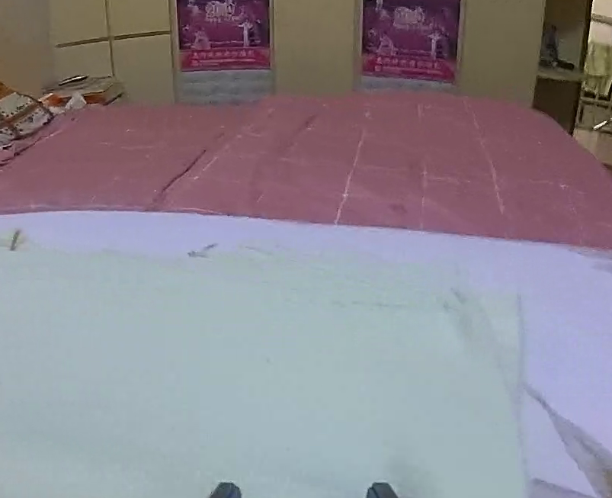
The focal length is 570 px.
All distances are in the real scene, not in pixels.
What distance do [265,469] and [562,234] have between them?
906 mm

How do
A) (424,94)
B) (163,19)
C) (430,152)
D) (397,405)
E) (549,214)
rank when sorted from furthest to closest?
(163,19)
(424,94)
(430,152)
(549,214)
(397,405)

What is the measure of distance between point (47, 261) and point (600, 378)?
270mm

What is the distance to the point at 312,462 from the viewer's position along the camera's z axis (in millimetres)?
149

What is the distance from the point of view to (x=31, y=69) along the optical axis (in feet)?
6.964

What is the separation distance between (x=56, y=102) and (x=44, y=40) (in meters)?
0.403

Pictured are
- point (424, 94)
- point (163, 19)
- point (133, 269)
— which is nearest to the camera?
point (133, 269)

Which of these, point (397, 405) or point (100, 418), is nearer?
point (100, 418)

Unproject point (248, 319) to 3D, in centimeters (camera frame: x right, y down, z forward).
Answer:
(-2.3, 2.8, 22.7)

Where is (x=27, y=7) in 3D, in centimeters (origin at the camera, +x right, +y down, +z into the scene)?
(-115.3, -108.5, 206.1)

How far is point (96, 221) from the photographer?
318 millimetres

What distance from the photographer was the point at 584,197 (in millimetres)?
1074

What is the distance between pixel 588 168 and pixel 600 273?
1.103 meters

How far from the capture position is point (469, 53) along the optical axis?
219.4cm

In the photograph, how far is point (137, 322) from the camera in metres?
0.228

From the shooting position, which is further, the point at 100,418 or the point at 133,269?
the point at 133,269

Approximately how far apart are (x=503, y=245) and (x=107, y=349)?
0.218 metres

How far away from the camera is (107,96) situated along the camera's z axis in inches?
89.57

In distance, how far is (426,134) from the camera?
137.9 cm

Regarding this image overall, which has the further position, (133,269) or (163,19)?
(163,19)

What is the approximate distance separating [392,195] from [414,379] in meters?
0.852

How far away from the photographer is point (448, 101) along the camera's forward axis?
1.712 metres

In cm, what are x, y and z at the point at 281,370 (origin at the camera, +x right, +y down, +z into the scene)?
(-0.8, 4.1, 19.1)
